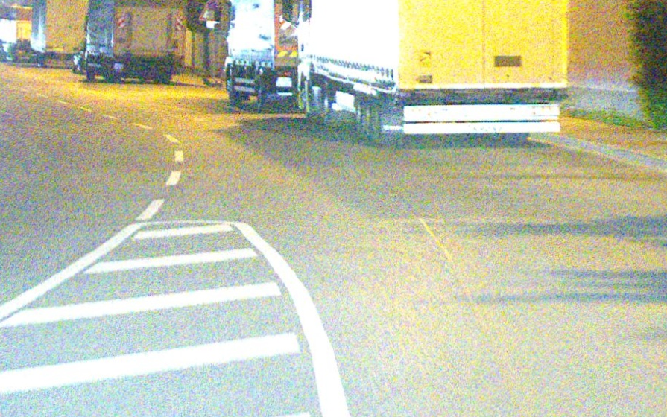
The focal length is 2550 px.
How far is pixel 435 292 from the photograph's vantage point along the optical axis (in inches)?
639

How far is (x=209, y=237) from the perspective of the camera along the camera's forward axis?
2044cm

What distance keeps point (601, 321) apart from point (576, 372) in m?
2.25

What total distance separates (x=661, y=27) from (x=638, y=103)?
18.6 ft

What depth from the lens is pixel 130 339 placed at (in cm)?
1347

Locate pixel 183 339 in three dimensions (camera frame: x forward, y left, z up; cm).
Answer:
(1352, 79, -69)

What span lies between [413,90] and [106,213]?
17.2 meters

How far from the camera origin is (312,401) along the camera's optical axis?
1124 cm

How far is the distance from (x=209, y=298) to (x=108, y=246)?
13.3ft

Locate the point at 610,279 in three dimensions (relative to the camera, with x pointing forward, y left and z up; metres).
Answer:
(17.11, -1.86, -0.47)

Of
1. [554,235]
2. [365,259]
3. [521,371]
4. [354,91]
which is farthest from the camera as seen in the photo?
[354,91]

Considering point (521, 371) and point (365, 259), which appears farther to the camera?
point (365, 259)

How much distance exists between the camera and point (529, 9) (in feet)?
124

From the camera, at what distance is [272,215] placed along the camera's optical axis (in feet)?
75.3

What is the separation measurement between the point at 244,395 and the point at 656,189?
15733mm

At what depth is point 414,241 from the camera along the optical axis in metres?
20.2

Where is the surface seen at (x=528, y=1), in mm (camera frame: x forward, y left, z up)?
(37653, -2884, 3052)

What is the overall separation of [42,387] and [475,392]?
1.96 metres

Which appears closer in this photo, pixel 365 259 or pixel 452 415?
pixel 452 415

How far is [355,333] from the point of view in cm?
1396

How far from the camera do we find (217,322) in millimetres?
14348

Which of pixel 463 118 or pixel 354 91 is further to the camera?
pixel 354 91

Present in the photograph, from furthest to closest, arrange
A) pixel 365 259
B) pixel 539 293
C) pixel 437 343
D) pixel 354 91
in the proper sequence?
pixel 354 91 > pixel 365 259 > pixel 539 293 > pixel 437 343
